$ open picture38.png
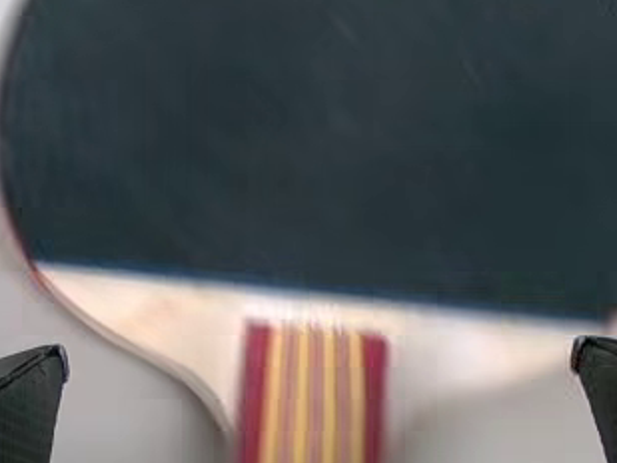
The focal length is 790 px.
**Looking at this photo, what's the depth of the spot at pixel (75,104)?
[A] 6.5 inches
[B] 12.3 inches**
A

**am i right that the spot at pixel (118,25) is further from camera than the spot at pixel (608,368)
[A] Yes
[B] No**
A

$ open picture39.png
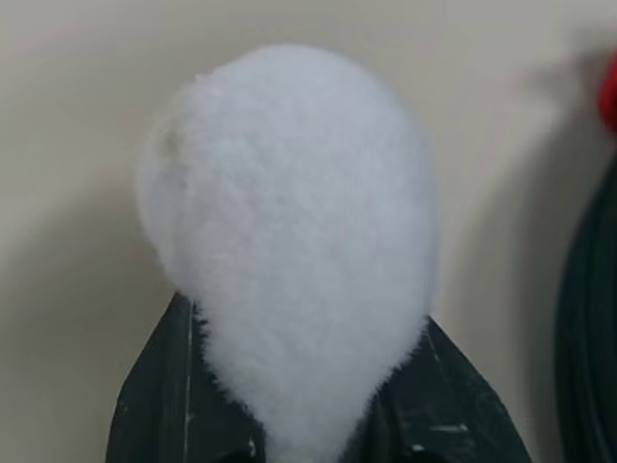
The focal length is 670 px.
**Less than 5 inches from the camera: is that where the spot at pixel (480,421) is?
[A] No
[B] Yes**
B

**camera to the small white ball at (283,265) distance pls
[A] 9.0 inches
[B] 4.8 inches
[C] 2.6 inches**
C

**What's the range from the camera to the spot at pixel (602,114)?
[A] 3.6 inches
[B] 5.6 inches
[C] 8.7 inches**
B

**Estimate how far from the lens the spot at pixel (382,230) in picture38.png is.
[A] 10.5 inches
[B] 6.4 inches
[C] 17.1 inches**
B

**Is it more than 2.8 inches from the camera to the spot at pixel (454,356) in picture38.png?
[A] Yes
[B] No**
A

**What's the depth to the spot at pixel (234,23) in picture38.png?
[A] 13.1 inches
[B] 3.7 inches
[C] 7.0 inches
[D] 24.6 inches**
C

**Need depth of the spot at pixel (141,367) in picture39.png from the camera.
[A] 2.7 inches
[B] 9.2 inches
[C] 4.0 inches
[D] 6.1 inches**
A

